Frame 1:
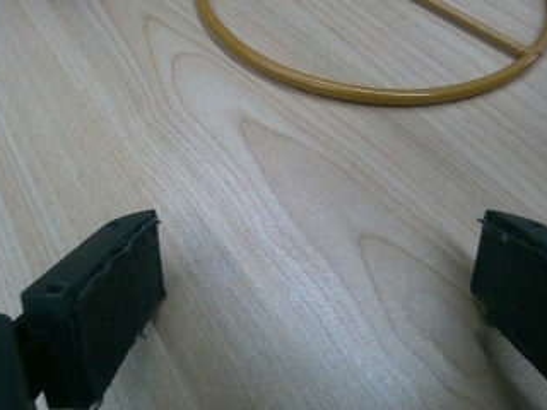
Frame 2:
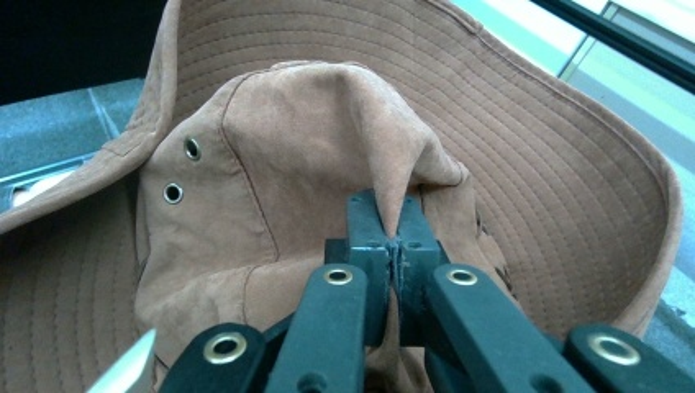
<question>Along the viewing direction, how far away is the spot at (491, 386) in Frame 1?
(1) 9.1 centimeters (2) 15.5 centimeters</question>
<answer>1</answer>
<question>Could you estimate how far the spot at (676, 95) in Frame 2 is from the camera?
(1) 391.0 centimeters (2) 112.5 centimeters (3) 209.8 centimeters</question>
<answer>2</answer>
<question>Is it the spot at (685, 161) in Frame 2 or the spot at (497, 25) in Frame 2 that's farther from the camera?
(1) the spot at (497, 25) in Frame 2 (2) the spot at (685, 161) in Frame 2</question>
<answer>1</answer>
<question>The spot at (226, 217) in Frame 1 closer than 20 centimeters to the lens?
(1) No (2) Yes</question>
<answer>2</answer>
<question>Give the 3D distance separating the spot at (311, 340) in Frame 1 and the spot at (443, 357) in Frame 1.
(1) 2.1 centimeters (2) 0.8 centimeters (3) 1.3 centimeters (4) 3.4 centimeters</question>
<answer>4</answer>
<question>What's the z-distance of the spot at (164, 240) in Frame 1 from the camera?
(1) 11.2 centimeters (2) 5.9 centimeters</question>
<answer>1</answer>
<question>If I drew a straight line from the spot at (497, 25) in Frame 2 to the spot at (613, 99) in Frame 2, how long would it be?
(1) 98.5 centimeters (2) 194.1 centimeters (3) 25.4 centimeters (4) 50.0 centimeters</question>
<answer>4</answer>
